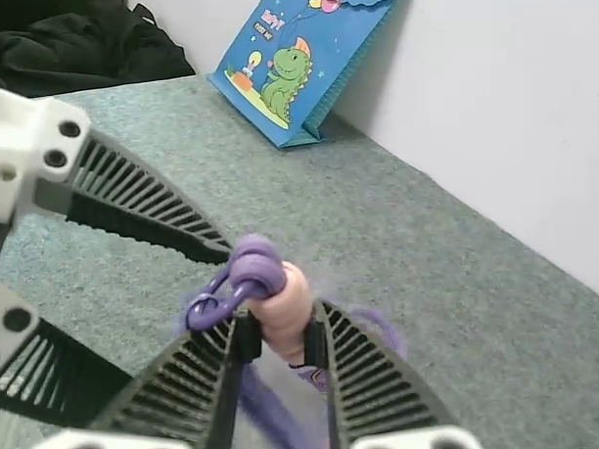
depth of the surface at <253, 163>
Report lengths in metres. 0.552 m
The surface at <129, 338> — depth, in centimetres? 34.8 cm
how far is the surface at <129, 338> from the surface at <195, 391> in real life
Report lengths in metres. 0.287 m
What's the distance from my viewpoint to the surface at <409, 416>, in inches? 3.2 in
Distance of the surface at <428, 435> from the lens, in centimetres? 7.5 cm
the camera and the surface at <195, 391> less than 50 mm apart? no
